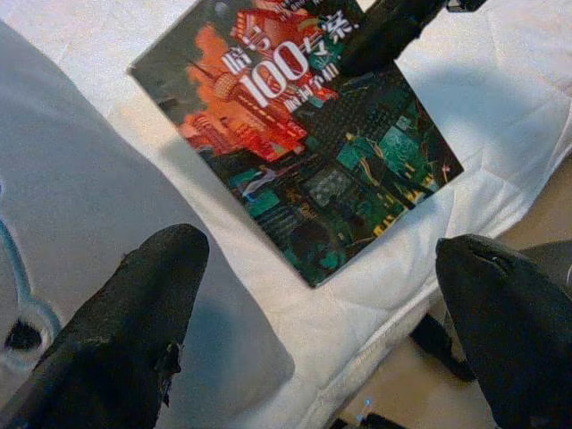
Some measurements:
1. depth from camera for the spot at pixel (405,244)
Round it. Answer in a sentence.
The depth is 0.33 m.
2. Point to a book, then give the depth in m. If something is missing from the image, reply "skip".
(304,144), 0.26 m
